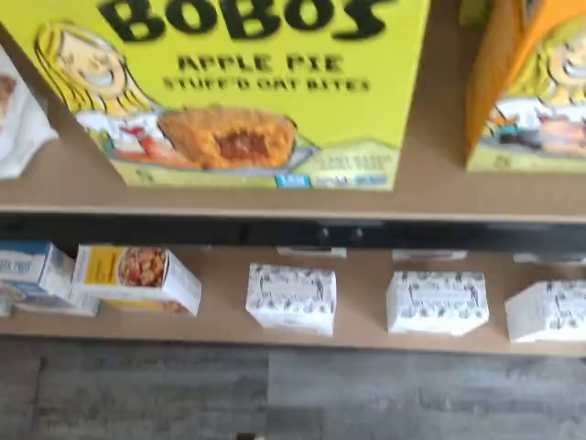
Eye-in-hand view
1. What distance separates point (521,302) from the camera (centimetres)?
83.2 cm
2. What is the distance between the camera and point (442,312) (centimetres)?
75.0 cm
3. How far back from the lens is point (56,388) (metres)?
1.007 m
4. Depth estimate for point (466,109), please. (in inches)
12.3 in
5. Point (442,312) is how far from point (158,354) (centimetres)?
53.5 cm
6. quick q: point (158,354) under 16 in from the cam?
nope
